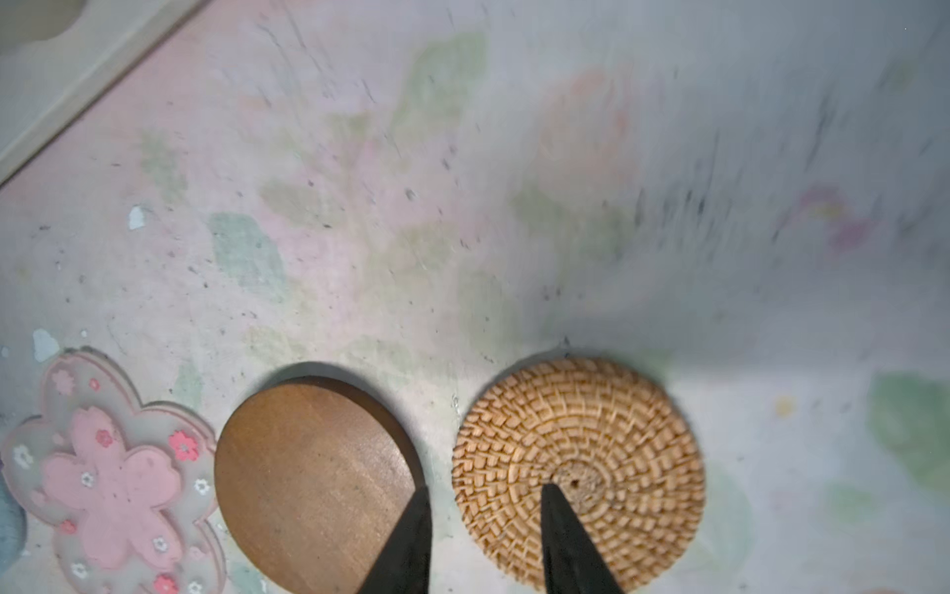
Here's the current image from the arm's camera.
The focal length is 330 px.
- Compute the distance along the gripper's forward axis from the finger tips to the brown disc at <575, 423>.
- 1.6 inches
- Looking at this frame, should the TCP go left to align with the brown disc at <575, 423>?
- No
